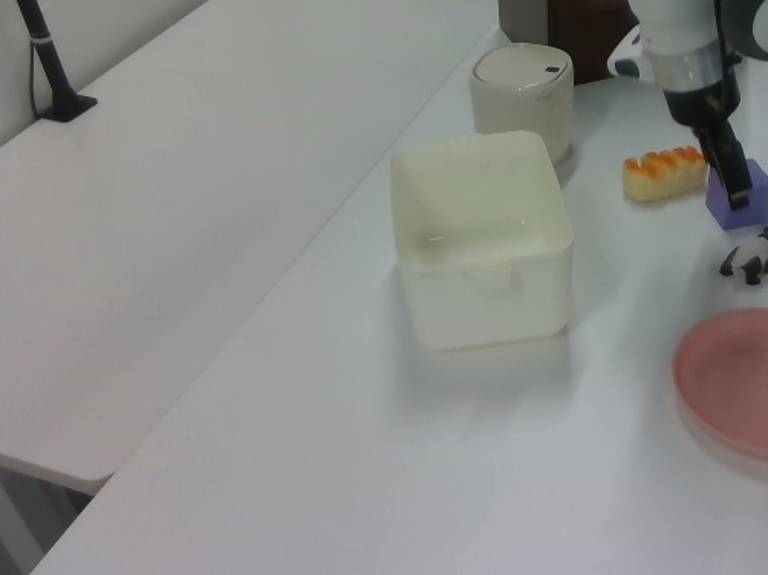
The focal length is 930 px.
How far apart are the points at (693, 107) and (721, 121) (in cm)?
3.5
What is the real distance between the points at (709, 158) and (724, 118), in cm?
5.3
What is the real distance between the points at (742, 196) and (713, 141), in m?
0.08
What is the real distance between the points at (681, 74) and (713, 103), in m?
0.06
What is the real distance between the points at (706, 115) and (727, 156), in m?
0.05
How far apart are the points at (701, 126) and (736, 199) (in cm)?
9.8
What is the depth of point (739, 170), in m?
0.96
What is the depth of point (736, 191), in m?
0.97
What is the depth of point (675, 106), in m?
0.96
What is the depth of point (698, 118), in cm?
95.6
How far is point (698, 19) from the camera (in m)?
0.88
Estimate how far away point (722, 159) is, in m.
0.95
